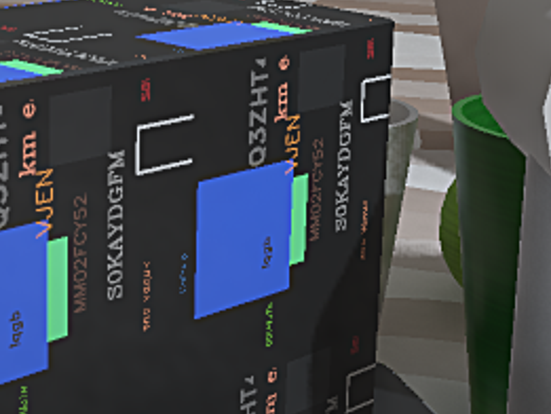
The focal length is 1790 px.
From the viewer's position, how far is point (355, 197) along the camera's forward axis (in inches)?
16.55

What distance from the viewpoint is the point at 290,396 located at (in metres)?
0.417

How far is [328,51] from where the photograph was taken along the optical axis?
0.401 m

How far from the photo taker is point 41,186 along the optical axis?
34.4 centimetres

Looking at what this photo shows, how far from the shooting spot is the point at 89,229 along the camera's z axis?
35.6 centimetres

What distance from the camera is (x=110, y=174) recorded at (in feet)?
1.172
